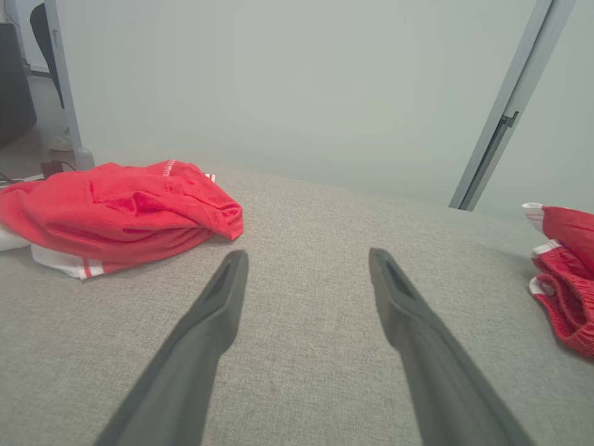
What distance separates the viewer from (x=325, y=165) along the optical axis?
2.460ft

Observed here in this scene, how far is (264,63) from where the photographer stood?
656mm

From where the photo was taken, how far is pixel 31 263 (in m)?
0.256

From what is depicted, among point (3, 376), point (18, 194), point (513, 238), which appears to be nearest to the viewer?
point (3, 376)

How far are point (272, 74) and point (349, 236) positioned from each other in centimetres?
48.1

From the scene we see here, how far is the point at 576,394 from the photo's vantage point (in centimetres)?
19.7

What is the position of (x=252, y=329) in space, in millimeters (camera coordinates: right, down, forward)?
(-32, 77, 219)

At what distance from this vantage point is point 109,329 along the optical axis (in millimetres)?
210

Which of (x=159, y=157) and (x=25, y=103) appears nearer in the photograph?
(x=159, y=157)

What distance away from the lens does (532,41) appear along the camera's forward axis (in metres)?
0.581

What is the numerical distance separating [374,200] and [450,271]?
0.587ft

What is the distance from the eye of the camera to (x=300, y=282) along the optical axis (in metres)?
0.262

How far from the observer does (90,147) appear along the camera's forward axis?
0.800 meters

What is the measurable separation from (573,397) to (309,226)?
0.266m

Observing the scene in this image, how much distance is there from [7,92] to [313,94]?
1.398 meters

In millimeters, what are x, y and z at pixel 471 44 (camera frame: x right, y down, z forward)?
(349, -357, 595)

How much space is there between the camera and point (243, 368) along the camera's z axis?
195mm

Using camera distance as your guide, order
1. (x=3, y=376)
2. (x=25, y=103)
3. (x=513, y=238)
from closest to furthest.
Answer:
(x=3, y=376)
(x=513, y=238)
(x=25, y=103)

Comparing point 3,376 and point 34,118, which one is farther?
point 34,118

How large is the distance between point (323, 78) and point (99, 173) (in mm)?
509

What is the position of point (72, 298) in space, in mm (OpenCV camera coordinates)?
(-167, 56, 228)

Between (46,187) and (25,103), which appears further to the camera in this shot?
(25,103)

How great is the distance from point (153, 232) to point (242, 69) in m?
0.535
